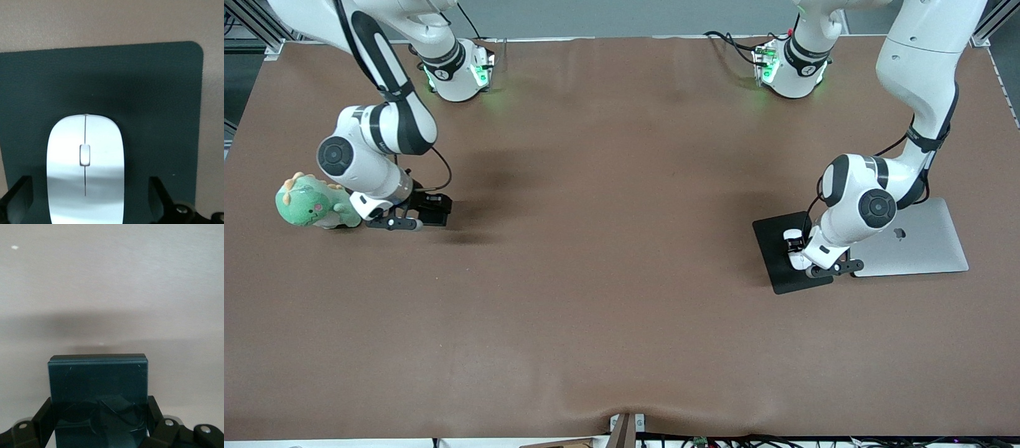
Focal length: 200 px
Give the fingertip-relative position of the white mouse located at [85, 172], gripper frame. (Unit: cm) Number only. Positive means right and down and forward.

[-0.3, -1.9, -1.5]

